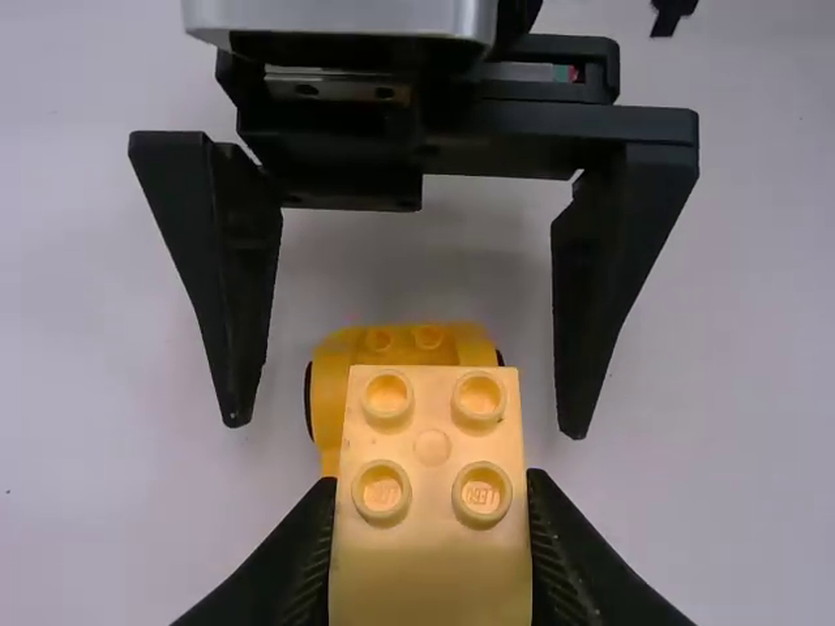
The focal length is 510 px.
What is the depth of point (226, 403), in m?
0.139
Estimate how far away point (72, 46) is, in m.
0.293
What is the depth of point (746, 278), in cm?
20.5
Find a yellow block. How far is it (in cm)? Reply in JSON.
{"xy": [431, 551], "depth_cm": 8.3}
